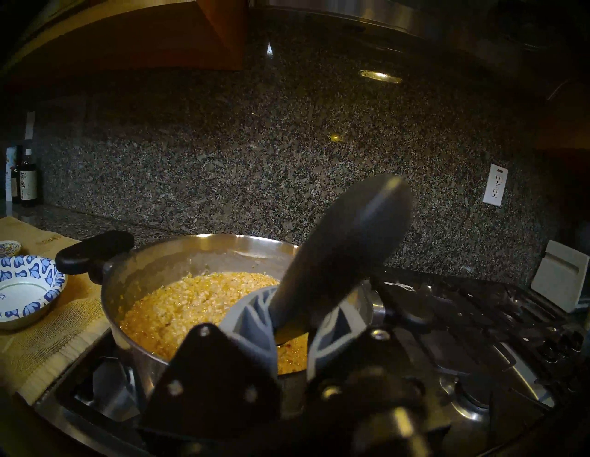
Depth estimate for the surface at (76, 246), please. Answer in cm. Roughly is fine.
15 centimetres

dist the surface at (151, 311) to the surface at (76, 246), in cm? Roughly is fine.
8 centimetres

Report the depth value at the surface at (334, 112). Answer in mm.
544 millimetres

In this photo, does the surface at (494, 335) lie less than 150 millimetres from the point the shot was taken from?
No

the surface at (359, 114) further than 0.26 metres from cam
Yes

